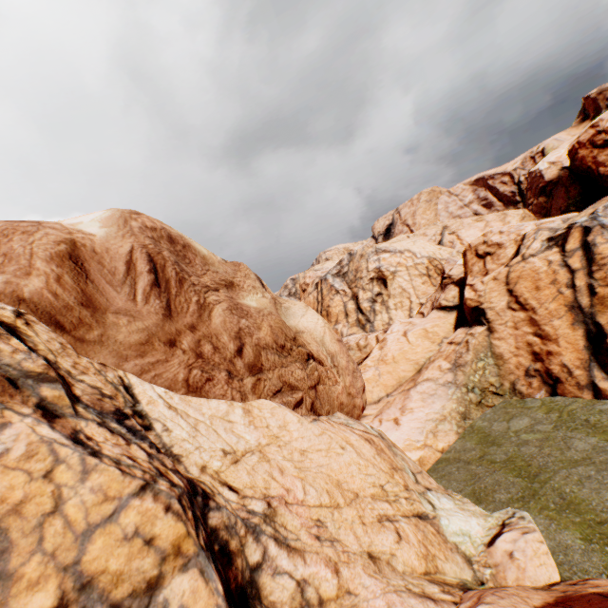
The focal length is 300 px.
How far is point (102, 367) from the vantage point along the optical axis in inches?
303

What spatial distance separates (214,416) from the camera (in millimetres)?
8852

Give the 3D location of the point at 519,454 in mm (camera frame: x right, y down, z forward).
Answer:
(7675, 5371, 10844)

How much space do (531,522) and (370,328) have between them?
84.3ft

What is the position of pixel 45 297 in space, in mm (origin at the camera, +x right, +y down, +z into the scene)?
(-6290, -150, 7387)

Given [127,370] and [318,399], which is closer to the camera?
[127,370]

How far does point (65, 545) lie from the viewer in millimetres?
3619

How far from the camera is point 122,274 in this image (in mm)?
9086

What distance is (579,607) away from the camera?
4.69 metres

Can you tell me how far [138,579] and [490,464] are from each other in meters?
11.7

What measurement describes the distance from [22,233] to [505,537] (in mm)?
14854

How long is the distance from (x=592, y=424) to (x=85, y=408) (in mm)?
15176

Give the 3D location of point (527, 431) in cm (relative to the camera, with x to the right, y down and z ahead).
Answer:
(881, 503, 1198)

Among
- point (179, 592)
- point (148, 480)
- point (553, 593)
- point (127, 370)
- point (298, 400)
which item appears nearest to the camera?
point (179, 592)

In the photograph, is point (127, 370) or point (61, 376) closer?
point (61, 376)

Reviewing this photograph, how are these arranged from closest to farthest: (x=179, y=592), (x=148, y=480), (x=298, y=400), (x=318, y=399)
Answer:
(x=179, y=592), (x=148, y=480), (x=298, y=400), (x=318, y=399)

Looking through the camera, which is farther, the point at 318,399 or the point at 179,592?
the point at 318,399

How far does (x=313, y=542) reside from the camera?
20.8 ft

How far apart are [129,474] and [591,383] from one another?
16054mm

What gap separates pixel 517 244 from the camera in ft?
56.1

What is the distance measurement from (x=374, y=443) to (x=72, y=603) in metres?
9.22

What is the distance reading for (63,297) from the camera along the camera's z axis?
7699 millimetres

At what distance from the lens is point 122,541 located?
13.0 ft
